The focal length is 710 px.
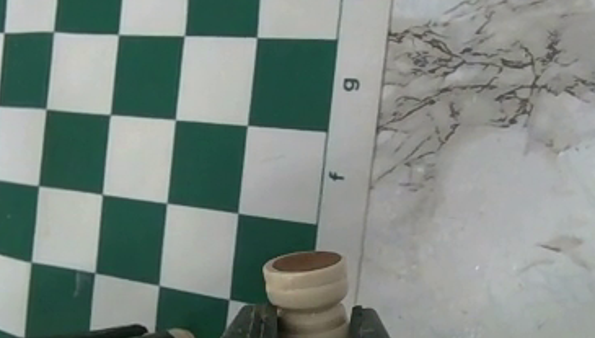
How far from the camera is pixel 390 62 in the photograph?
279 mm

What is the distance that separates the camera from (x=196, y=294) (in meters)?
0.309

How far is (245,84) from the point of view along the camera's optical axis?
0.306m

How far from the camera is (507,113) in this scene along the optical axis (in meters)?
0.257

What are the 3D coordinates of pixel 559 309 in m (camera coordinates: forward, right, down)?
(0.242, 0.093, 0.049)

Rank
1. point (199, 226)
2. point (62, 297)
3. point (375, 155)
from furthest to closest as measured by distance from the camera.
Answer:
point (62, 297), point (199, 226), point (375, 155)

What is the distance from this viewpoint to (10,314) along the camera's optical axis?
356mm

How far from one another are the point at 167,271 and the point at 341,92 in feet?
0.366

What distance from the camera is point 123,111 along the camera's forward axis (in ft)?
1.096

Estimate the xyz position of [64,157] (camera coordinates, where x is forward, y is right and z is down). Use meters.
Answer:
(0.348, -0.111, -0.005)

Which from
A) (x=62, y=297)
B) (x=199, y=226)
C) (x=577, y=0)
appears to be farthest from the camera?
(x=62, y=297)

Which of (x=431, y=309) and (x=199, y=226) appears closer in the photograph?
(x=431, y=309)

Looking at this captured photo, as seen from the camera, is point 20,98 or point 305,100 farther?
point 20,98

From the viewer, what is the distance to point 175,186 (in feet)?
1.043

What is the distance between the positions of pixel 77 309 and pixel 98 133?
0.275 feet

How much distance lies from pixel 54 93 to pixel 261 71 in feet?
0.374

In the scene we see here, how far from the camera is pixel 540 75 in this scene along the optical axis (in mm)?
253

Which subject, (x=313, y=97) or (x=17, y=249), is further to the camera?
(x=17, y=249)

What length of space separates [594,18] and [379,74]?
0.081 m

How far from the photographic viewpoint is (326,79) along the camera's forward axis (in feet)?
0.949

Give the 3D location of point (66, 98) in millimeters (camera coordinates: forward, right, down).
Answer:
(350, -110, -33)

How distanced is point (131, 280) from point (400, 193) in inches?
5.25

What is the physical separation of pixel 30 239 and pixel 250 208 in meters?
0.125
